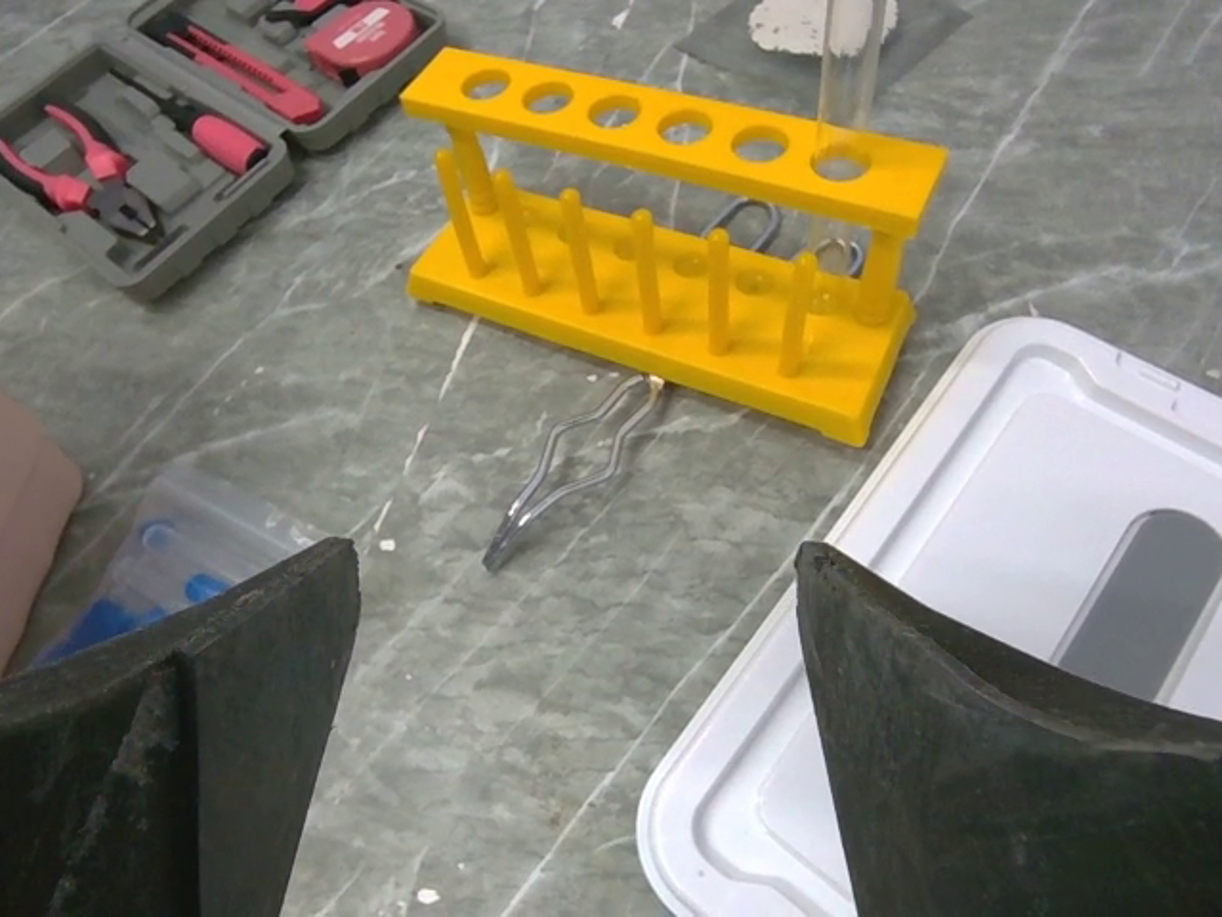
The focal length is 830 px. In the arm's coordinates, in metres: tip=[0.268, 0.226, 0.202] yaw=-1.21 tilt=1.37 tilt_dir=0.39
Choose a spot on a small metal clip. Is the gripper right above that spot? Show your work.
Small metal clip: at (531, 507)
Going straight down, the gripper lands at: (670, 742)
Error right in the image ≈ -0.056 m
Error up in the image ≈ 0.098 m
Image right, in the arm's axes = (cos(yaw), sin(yaw)) = (cos(-1.21), sin(-1.21)) = (0.353, -0.936)
Image up, in the arm's axes = (-sin(yaw), cos(yaw)) = (0.936, 0.353)
Move = error right · image right + error up · image up = -0.056 · (0.353, -0.936) + 0.098 · (0.936, 0.353) = (0.072, 0.087) m
Target = tip + move = (0.268, 0.226) + (0.072, 0.087) = (0.340, 0.313) m
Length of the move = √(0.072² + 0.087²) = 0.113 m
Lined up (within 0.02 m)? 0.113 ≥ 0.02, so no
